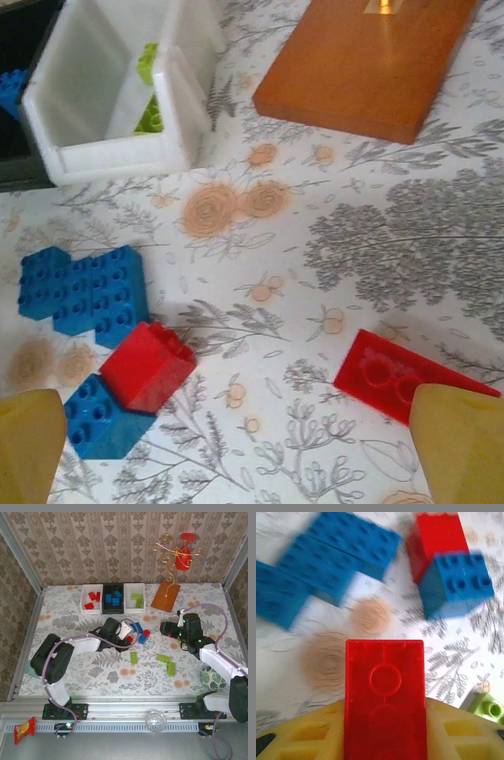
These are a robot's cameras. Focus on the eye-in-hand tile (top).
The gripper's remaining advance to be level with the red plate at (x=398, y=370) is 7.7 centimeters.
For alignment with the red plate at (x=398, y=370), the direction of travel is right.
